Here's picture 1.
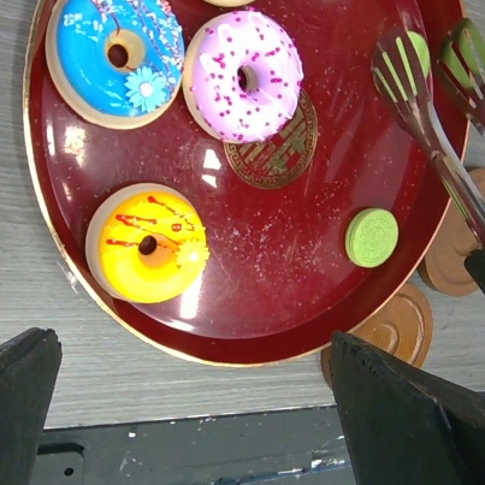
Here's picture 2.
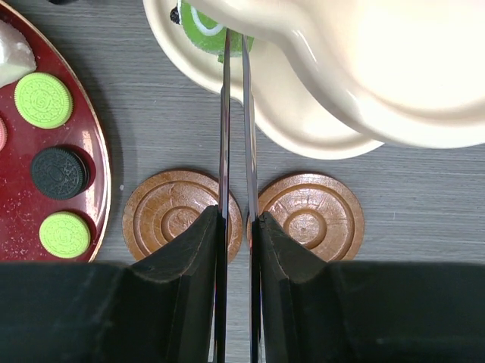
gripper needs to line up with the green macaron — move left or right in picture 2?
left
